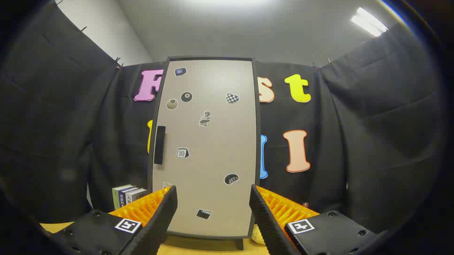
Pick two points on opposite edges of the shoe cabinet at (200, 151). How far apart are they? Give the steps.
Actual size ~ 35.5 cm
Edge pixels: (152, 149), (257, 154)
Size in pixels = sqrt((257 - 152)**2 + (154 - 149)**2) = 105 px
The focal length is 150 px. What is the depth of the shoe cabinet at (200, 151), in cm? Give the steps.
Distance from the camera = focal length * actual size / size in pixels = 150 * 35.5 / 105 = 50.7 cm
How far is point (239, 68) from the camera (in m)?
0.56
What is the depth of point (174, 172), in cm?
48.7
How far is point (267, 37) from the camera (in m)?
1.75
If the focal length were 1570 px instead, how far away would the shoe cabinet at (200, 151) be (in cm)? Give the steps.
Distance from the camera = focal length * actual size / size in pixels = 1570 * 35.5 / 105 = 530.8 cm
